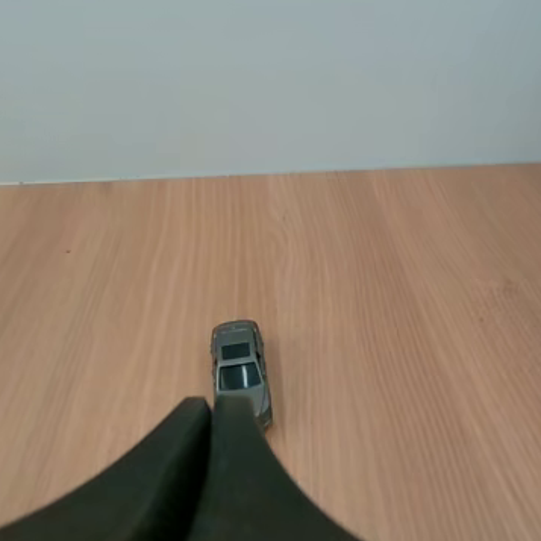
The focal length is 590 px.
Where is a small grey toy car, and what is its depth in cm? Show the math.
Position in the image: (235, 341)
Edges: (214, 379), (265, 372)
Size in pixels = sqrt((265 - 214)^2 + (379 - 372)^2) = 51 px
Actual size ≈ 2.4 cm
Distance from the camera = focal length * actual size / size in pixels = 590 * 2.4 / 51 = 27.8 cm
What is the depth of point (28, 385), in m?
0.299
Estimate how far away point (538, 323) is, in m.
0.333
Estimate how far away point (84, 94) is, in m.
0.443
